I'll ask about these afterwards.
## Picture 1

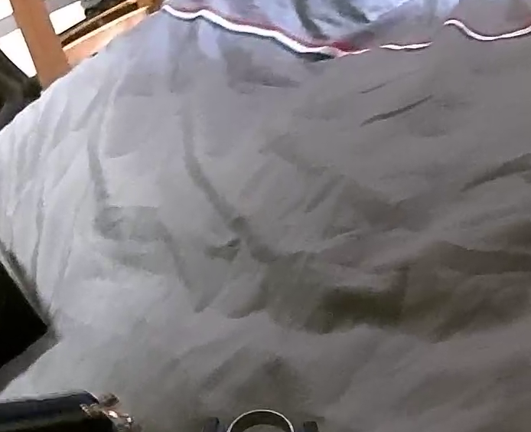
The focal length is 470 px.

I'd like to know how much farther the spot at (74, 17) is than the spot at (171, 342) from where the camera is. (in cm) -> About 221.7 centimeters.
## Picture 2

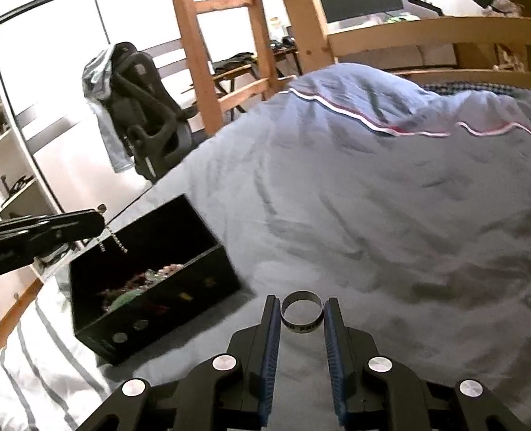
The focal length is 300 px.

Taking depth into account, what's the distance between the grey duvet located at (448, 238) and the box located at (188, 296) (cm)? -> Around 24.6 centimeters.
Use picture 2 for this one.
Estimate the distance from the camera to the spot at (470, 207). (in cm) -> About 23.5 centimeters.
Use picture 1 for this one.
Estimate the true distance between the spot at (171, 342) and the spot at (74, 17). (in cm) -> Around 274.3 centimeters, point to point.
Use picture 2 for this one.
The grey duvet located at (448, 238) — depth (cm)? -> Its depth is about 22.2 centimeters.
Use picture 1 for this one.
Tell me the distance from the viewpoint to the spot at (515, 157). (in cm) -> About 18.8 centimeters from the camera.
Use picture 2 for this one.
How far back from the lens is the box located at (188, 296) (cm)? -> 27.4 centimeters.
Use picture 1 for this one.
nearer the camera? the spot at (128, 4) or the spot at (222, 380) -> I'd say the spot at (222, 380).
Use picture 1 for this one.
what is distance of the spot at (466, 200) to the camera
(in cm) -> Somewhere near 18.2 centimeters.
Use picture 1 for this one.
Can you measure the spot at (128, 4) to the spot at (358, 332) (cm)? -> The distance is about 180.4 centimeters.
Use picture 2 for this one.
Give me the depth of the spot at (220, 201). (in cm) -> Around 40.8 centimeters.
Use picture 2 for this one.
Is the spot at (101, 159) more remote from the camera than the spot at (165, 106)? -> yes
